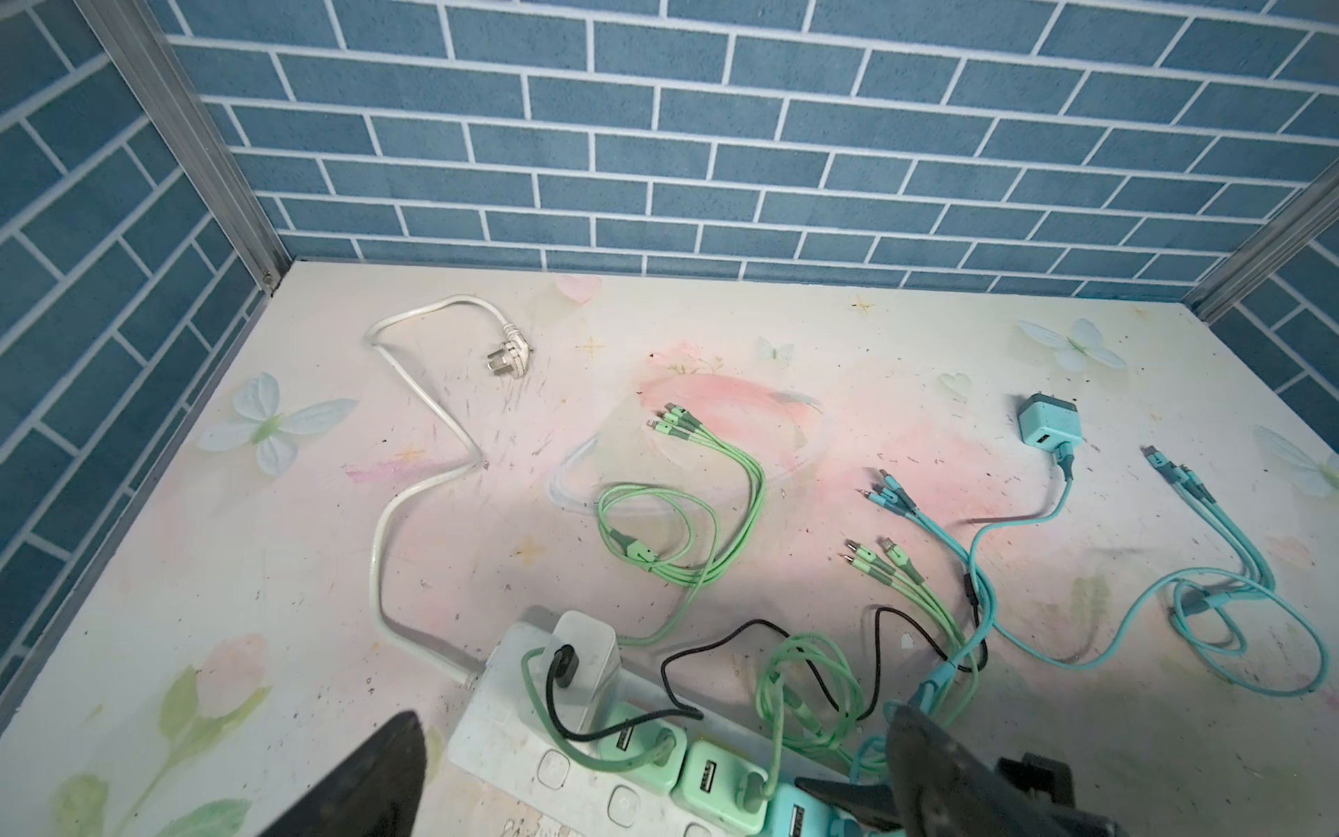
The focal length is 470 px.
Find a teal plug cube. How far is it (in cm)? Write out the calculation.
Position in the image: (1048, 416)
Endpoints: (1044, 395), (1054, 451)
Size in pixels = √((1054 − 1044)² + (451 − 395)²) = 57 px
Actual size ≈ 5.2 cm
Depth = focal length × actual size / size in pixels = 470 × 5.2 / 57 = 42.9 cm
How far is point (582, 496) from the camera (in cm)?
38.8
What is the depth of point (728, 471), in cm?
41.4
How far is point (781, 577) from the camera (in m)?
0.362
